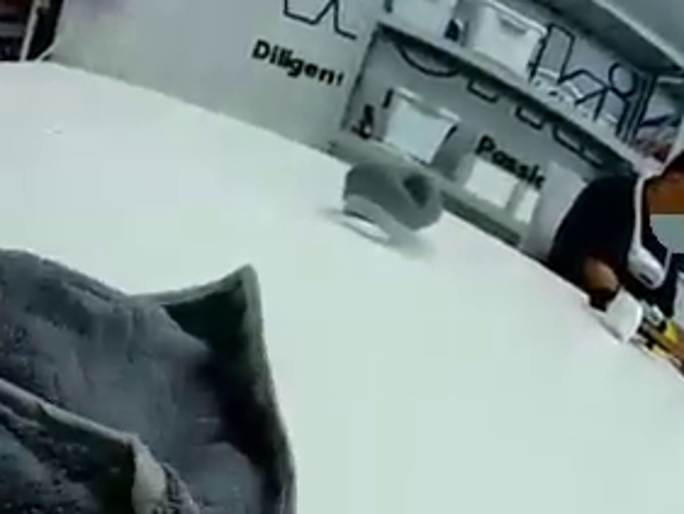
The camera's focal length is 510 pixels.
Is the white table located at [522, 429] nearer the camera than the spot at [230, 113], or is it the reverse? The white table located at [522, 429].
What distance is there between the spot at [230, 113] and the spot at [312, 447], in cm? Approximately 269.1 cm.
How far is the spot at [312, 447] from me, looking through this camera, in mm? Approximately 252 mm.
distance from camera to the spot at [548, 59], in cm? Approximately 248.9 cm.
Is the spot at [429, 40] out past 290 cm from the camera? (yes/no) No.
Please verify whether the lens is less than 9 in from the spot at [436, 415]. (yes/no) No.
